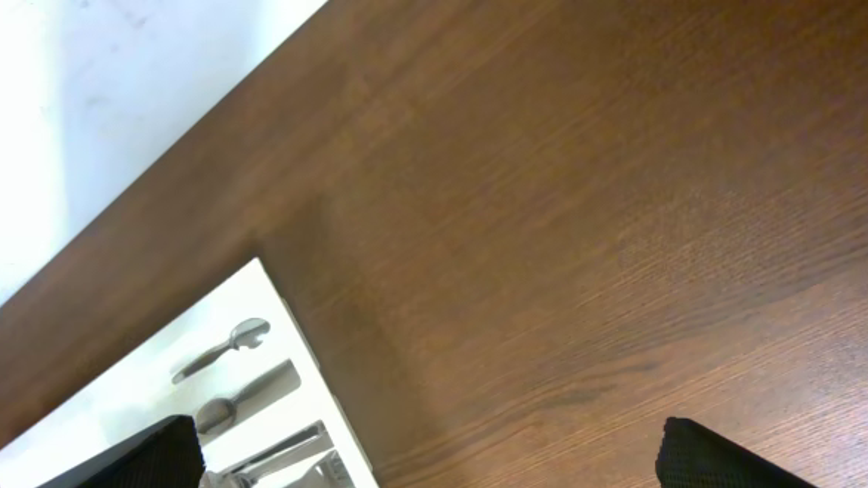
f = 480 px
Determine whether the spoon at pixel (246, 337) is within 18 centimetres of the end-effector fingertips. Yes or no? no
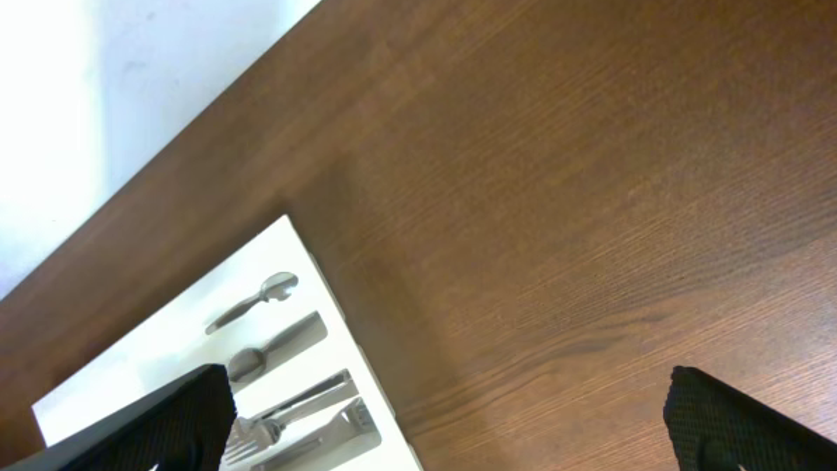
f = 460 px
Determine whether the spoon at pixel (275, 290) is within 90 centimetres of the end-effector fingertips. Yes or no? yes
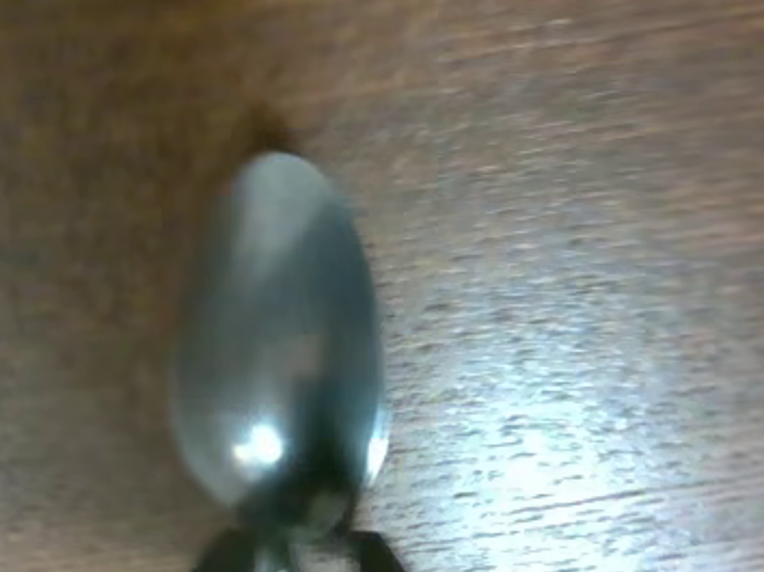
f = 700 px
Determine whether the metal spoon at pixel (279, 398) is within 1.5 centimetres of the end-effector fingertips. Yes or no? no
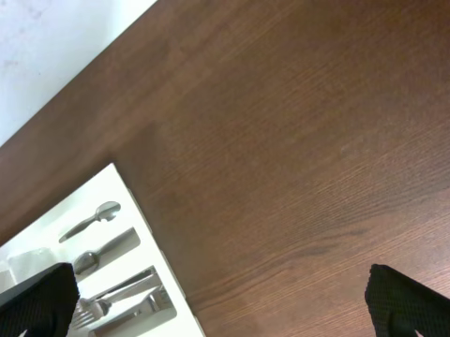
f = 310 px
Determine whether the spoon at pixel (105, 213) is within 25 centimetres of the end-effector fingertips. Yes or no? no
